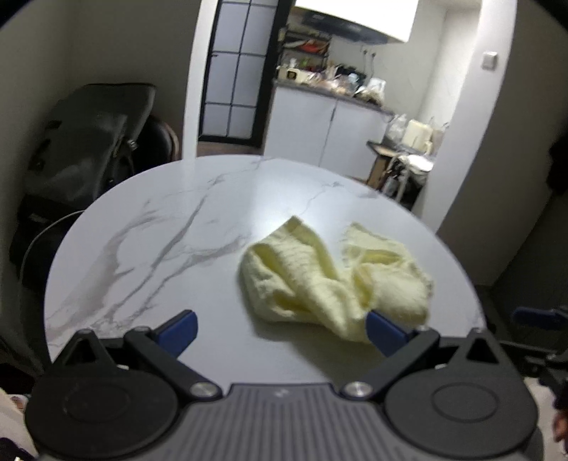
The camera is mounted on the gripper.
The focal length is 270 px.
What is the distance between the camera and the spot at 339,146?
approx. 6.7 feet
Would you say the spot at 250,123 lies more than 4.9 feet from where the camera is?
yes
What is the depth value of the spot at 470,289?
approx. 1.0 feet
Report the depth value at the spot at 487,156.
approx. 2.8 feet
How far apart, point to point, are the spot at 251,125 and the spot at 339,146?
approx. 3.1 feet
